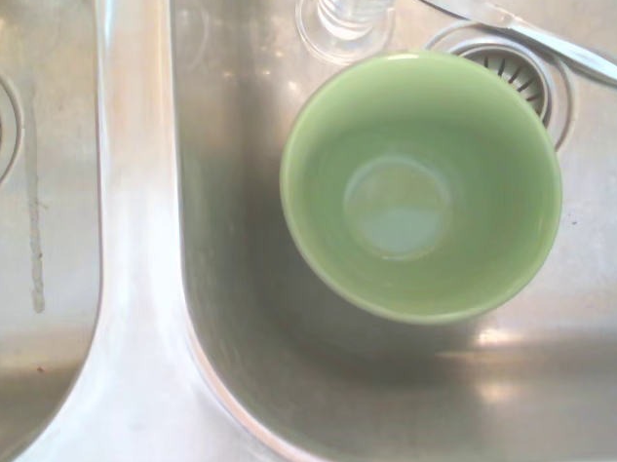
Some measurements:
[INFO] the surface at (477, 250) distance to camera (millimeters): 371
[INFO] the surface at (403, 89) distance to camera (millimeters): 351
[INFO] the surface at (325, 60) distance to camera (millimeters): 426
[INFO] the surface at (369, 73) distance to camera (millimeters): 339
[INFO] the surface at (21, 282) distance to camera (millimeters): 416
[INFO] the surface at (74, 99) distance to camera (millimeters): 427
